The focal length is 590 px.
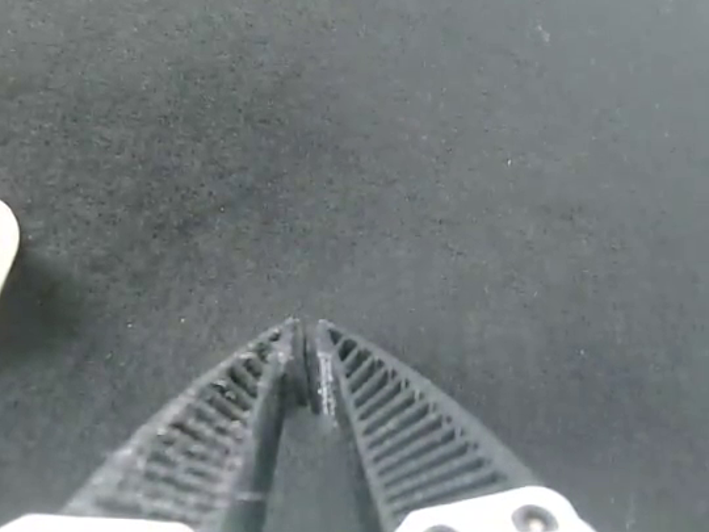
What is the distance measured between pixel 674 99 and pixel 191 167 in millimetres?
229

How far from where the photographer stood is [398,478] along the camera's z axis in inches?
3.61

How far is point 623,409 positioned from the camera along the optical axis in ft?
0.678

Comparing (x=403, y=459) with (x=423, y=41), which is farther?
(x=423, y=41)

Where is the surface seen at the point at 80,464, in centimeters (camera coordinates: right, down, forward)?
(-7.5, 5.4, 16.5)

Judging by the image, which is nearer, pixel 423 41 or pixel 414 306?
pixel 414 306

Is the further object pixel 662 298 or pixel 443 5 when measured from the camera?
pixel 443 5

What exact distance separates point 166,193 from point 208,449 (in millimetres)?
130

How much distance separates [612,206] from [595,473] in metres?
0.109

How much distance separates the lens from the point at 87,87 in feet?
0.721

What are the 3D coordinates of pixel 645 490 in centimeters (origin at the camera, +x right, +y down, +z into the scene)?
(9.4, 7.2, 19.6)

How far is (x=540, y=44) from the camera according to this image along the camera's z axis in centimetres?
28.4

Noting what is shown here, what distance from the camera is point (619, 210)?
0.247 m

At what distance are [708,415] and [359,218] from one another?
0.141 meters

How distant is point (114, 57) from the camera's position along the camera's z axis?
0.229m

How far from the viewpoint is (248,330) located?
191 mm

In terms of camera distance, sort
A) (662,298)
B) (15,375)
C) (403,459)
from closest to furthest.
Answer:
(403,459) < (15,375) < (662,298)

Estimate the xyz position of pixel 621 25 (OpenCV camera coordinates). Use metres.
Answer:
(0.137, -0.123, 0.304)

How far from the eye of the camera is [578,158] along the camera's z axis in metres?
0.255

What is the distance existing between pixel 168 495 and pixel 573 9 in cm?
30.2

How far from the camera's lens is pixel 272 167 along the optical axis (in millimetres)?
221

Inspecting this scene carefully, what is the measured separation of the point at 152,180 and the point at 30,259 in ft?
0.153

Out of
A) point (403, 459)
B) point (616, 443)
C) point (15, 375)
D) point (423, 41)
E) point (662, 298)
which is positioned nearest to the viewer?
point (403, 459)
